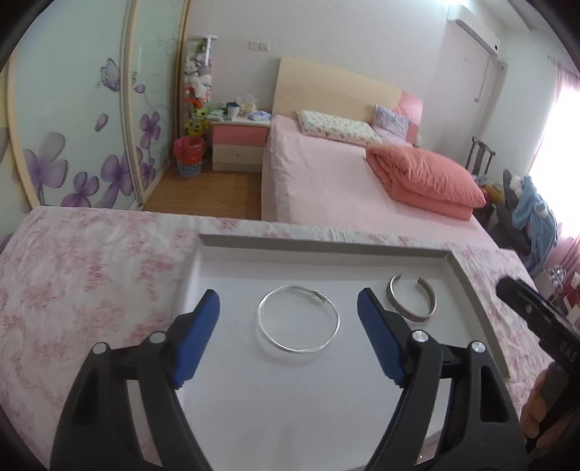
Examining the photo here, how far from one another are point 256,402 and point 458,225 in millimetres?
1364

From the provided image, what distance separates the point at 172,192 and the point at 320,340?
1.64 metres

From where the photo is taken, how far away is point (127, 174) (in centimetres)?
108.6

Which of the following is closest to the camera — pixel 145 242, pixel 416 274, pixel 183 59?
pixel 145 242

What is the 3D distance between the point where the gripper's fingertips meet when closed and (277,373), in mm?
75

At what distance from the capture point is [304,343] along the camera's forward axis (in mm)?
173

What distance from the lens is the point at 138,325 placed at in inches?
5.96

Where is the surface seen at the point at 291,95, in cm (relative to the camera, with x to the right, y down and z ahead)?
(1.7, -121.2, 163.6)

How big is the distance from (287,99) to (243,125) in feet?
1.57

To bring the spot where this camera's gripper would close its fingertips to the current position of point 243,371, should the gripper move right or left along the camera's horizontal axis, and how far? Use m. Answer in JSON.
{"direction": "left", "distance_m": 0.035}

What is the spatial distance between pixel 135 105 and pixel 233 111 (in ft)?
2.66

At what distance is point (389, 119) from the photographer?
1701mm

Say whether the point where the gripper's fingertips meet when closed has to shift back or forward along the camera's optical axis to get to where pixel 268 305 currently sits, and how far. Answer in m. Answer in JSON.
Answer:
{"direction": "forward", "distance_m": 0.063}

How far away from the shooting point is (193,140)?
1.62 meters

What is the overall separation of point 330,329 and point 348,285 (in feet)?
0.18

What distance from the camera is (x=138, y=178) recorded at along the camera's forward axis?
1.19 m

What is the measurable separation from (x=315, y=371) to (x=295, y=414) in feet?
0.14

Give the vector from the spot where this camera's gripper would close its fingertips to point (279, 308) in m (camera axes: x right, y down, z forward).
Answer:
(-0.009, 0.030, 0.063)

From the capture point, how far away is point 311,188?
0.97 meters

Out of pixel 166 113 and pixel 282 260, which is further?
pixel 166 113

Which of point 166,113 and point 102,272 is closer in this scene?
point 102,272

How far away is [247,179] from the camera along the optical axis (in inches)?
69.06

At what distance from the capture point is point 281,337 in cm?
17.4

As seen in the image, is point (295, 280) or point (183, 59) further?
point (183, 59)

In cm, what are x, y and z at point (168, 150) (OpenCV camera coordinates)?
(-108.0, -77.4, 168.0)

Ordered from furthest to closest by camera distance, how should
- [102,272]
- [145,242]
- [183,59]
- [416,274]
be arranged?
[183,59] > [416,274] > [145,242] > [102,272]

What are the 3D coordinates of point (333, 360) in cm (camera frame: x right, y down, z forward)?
(3.7, 10.5, 16.4)
